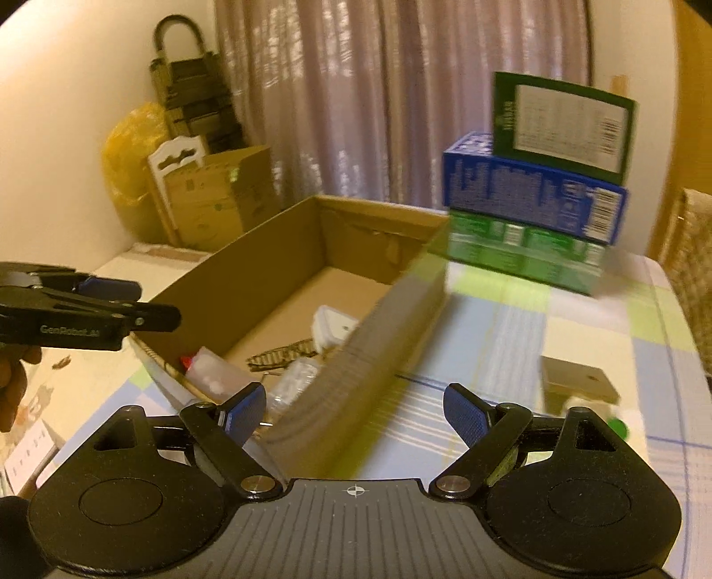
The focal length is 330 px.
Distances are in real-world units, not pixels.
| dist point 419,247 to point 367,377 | 8.3 inches. |
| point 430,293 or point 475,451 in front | Point 475,451. |
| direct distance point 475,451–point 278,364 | 13.5 inches. |
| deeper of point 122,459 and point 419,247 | Point 419,247. |
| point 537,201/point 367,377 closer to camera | Point 367,377. |
